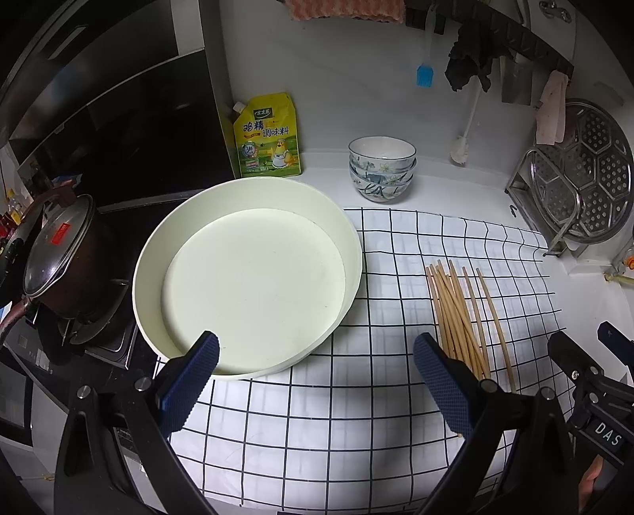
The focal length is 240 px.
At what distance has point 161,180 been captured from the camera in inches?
16.60

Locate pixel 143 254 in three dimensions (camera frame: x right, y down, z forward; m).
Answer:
(-0.234, -0.015, 0.266)

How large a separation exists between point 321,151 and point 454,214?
299mm

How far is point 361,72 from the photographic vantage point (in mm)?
328

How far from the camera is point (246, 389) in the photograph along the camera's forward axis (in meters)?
0.25

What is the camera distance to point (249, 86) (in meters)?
0.35

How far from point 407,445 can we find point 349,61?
1.888 feet

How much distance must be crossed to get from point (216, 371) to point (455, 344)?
11.68 inches

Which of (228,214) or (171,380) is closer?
(171,380)

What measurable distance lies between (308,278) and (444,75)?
450 mm

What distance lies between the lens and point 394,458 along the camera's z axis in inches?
7.78

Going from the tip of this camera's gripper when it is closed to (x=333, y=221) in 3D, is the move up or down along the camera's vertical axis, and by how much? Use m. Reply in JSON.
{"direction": "up", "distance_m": 0.094}

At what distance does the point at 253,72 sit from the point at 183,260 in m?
0.35

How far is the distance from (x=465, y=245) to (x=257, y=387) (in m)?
0.39

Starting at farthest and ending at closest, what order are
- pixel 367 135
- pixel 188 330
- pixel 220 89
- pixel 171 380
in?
pixel 367 135 → pixel 220 89 → pixel 188 330 → pixel 171 380

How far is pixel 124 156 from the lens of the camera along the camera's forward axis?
0.36 meters

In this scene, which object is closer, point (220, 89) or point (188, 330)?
point (188, 330)

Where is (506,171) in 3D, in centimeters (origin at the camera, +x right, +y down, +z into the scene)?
(48.5, -24.1, 44.6)

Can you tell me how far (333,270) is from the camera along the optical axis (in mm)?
318

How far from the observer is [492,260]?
1.159 ft

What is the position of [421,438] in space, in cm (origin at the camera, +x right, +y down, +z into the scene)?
(12.1, 20.1, 21.0)

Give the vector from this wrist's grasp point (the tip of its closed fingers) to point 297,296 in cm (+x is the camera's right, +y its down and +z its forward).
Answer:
(-2.3, 0.3, 16.5)

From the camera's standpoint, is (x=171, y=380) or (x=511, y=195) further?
(x=511, y=195)

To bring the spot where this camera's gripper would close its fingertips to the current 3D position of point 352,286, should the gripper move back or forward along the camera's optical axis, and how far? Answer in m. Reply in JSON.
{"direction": "forward", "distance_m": 0.110}

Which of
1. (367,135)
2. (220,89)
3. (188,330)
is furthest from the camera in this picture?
(367,135)

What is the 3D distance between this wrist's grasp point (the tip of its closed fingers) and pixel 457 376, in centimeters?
7.9

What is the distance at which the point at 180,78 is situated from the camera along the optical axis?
0.837 feet
